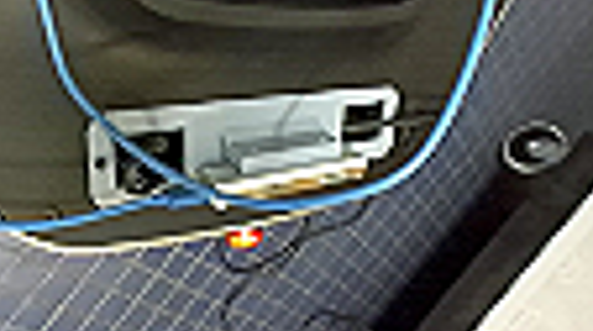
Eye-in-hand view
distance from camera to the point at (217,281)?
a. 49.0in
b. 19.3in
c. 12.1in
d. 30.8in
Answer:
d.
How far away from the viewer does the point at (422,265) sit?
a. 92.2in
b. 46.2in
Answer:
b.
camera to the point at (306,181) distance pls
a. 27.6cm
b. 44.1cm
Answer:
a.
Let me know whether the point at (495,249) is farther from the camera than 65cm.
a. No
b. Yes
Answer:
b.
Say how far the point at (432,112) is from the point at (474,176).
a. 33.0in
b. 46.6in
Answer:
a.
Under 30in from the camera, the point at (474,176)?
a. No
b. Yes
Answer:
a.
